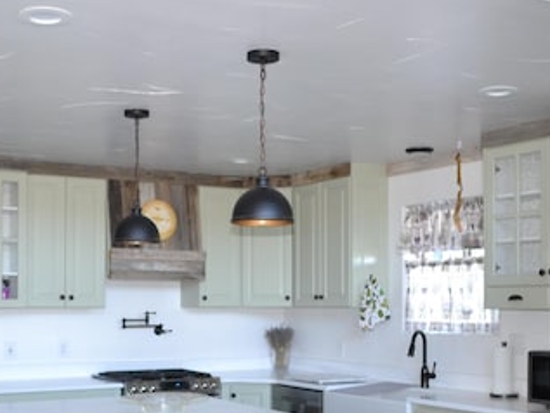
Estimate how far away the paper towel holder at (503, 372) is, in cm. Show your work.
Endpoints: (499, 340), (503, 397)
Actual size ≈ 32.3 cm
Size in pixels = √((503 - 499)² + (397 - 340)²) = 57 px
Focal length ≈ 880 px
Depth = focal length · actual size / size in pixels = 880 · 32.3 / 57 = 498.7 cm
